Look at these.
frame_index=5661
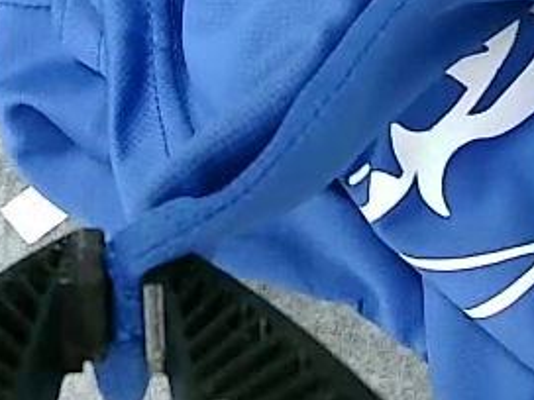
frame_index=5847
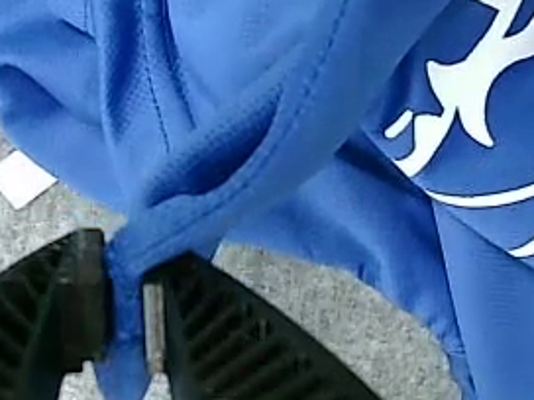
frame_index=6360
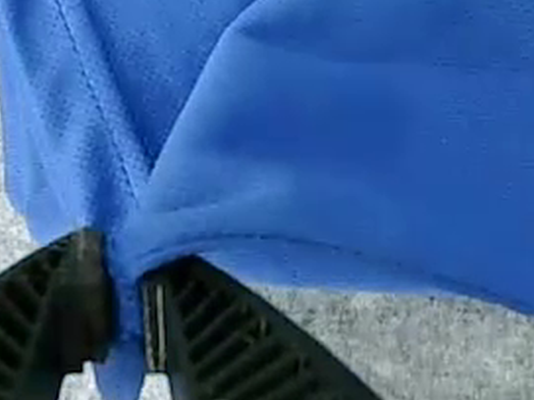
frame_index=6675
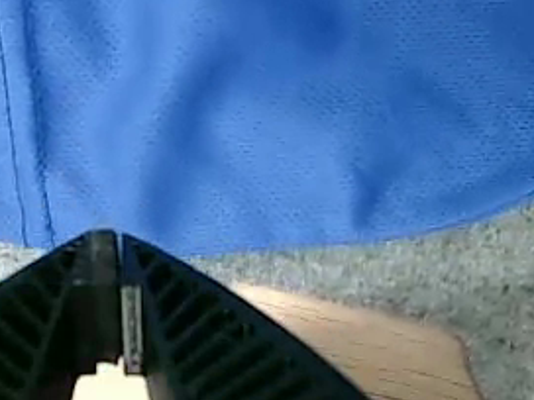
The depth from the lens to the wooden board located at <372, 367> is 0.228 meters.
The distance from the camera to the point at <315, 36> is 0.193 meters.
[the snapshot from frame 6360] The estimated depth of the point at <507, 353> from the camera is 0.219 meters.
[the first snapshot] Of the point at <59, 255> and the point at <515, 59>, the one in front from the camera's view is the point at <59, 255>.
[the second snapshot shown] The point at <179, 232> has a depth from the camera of 0.130 meters.
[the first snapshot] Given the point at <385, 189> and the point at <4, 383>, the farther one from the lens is the point at <385, 189>.
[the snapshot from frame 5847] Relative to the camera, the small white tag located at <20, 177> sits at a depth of 0.248 meters.
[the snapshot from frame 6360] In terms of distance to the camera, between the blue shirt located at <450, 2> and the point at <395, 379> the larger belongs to the point at <395, 379>.
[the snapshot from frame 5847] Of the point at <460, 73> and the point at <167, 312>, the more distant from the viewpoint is the point at <460, 73>.
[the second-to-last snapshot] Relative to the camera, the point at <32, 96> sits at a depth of 0.177 meters.
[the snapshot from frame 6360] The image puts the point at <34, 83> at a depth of 0.177 meters.
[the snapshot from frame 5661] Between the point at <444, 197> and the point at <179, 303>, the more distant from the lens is the point at <444, 197>.
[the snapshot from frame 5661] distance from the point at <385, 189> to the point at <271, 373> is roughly 0.131 meters
